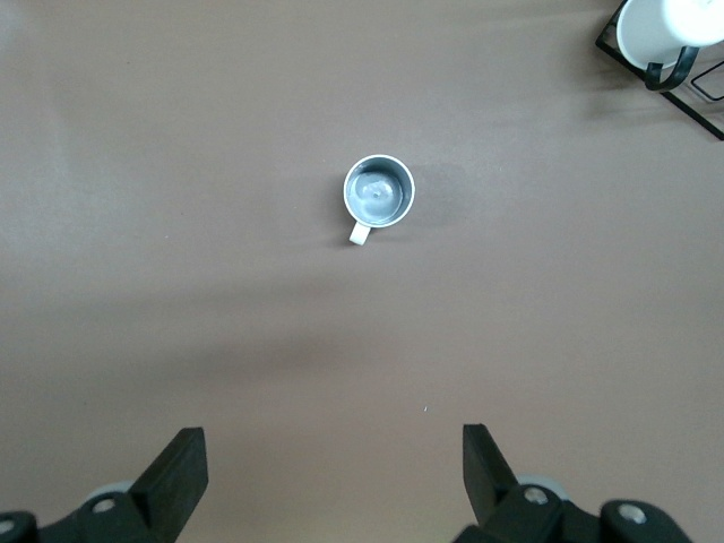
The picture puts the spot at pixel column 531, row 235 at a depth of 60.4 centimeters.
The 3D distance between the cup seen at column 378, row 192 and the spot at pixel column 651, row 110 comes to 38.3 centimeters.
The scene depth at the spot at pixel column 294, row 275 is 61.0 centimeters.
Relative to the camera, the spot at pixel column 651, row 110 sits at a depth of 58.2 centimeters.
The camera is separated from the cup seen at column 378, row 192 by 58.9 centimeters.
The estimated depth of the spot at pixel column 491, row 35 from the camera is 56.9 centimeters.
